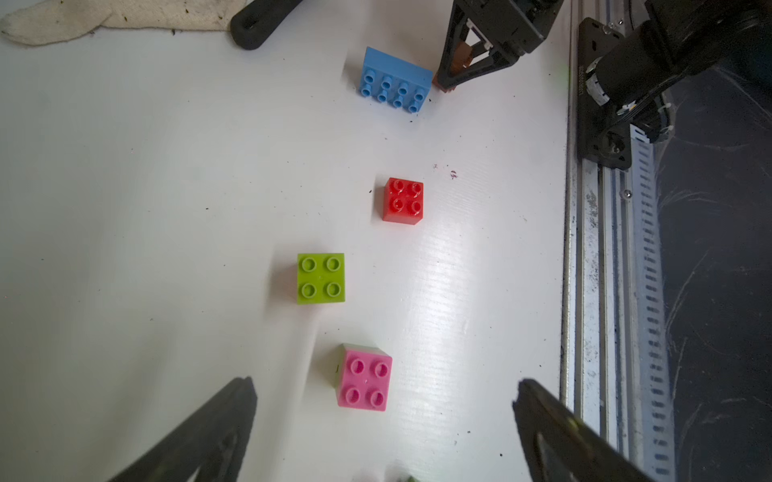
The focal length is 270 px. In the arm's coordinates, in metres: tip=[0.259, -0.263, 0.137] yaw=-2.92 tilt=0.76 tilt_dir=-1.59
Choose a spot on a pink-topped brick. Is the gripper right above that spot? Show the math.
Pink-topped brick: at (366, 377)
Spot straight below the gripper: (355, 358)
Error right in the image ~ 0.008 m
Error up in the image ~ -0.011 m
Image right, in the arm's axes = (cos(yaw), sin(yaw)) = (cos(-2.92), sin(-2.92)) = (-0.976, -0.220)
Image up, in the arm's axes = (-sin(yaw), cos(yaw)) = (0.220, -0.976)
Move = error right * image right + error up * image up = 0.008 * (-0.976, -0.220) + (-0.011) * (0.220, -0.976) = (-0.010, 0.009) m
New position = tip + move = (0.259, -0.263) + (-0.010, 0.009) = (0.249, -0.254) m
Length of the move = sqrt((-0.010)**2 + 0.009**2) = 0.013 m
Lined up (within 0.02 m)? 0.013 < 0.02, so yes
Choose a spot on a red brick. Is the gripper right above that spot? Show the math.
Red brick: at (403, 201)
Spot straight below the gripper: (355, 358)
Error right in the image ~ 0.039 m
Error up in the image ~ 0.114 m
Image right, in the arm's axes = (cos(yaw), sin(yaw)) = (cos(-2.92), sin(-2.92)) = (-0.976, -0.220)
Image up, in the arm's axes = (-sin(yaw), cos(yaw)) = (0.220, -0.976)
Move = error right * image right + error up * image up = 0.039 * (-0.976, -0.220) + 0.114 * (0.220, -0.976) = (-0.013, -0.120) m
New position = tip + move = (0.259, -0.263) + (-0.013, -0.120) = (0.246, -0.383) m
Length of the move = sqrt((-0.013)**2 + (-0.120)**2) = 0.121 m
Lined up (within 0.02 m)? 0.121 >= 0.02, so no
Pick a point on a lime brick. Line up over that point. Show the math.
Lime brick: at (321, 279)
Spot straight below the gripper: (355, 358)
Error right in the image ~ -0.025 m
Error up in the image ~ 0.048 m
Image right, in the arm's axes = (cos(yaw), sin(yaw)) = (cos(-2.92), sin(-2.92)) = (-0.976, -0.220)
Image up, in the arm's axes = (-sin(yaw), cos(yaw)) = (0.220, -0.976)
Move = error right * image right + error up * image up = -0.025 * (-0.976, -0.220) + 0.048 * (0.220, -0.976) = (0.035, -0.041) m
New position = tip + move = (0.259, -0.263) + (0.035, -0.041) = (0.294, -0.304) m
Length of the move = sqrt(0.035**2 + (-0.041)**2) = 0.054 m
Lined up to begin with (within 0.02 m)? 0.054 >= 0.02, so no
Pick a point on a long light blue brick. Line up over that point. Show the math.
Long light blue brick: at (394, 81)
Spot straight below the gripper: (355, 358)
Error right in the image ~ 0.030 m
Error up in the image ~ 0.218 m
Image right, in the arm's axes = (cos(yaw), sin(yaw)) = (cos(-2.92), sin(-2.92)) = (-0.976, -0.220)
Image up, in the arm's axes = (-sin(yaw), cos(yaw)) = (0.220, -0.976)
Move = error right * image right + error up * image up = 0.030 * (-0.976, -0.220) + 0.218 * (0.220, -0.976) = (0.019, -0.219) m
New position = tip + move = (0.259, -0.263) + (0.019, -0.219) = (0.278, -0.482) m
Length of the move = sqrt(0.019**2 + (-0.219)**2) = 0.220 m
Lined up to begin with (within 0.02 m)? 0.220 >= 0.02, so no
